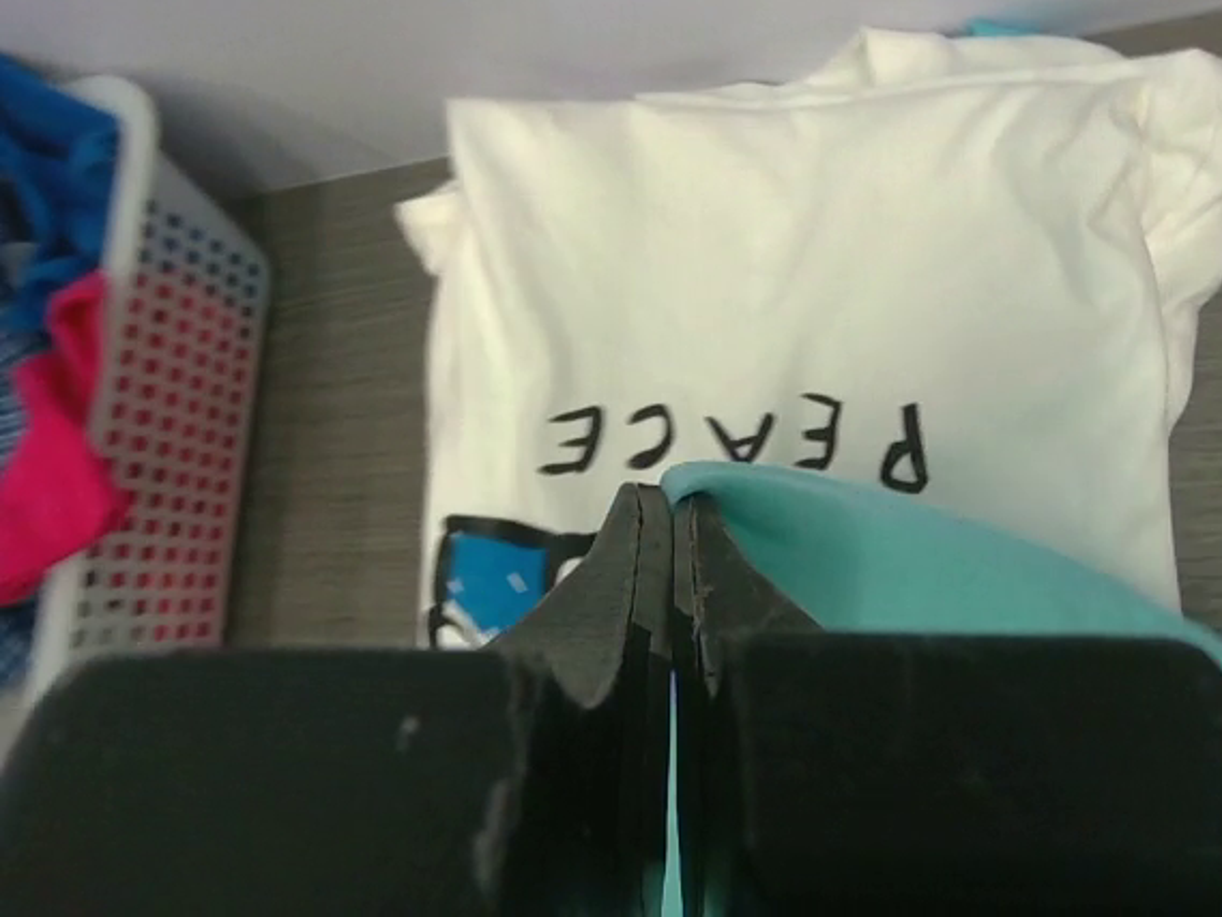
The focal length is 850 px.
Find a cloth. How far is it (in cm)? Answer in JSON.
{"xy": [59, 497], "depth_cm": 27.4}
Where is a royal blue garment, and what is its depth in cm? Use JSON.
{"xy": [59, 142], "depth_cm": 32.5}
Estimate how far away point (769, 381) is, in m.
0.279
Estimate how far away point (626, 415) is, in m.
0.294
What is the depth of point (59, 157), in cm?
32.6
